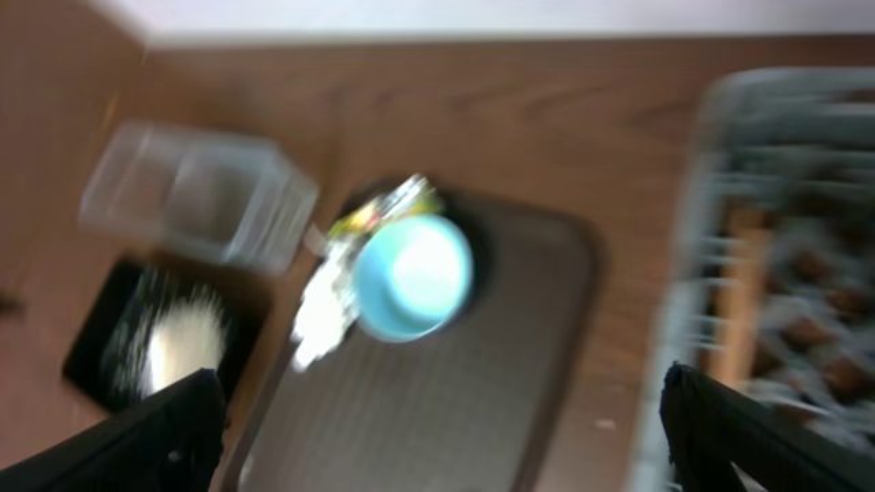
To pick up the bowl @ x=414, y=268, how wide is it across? About 12.0 cm
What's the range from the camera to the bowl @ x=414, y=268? About 47.0 cm
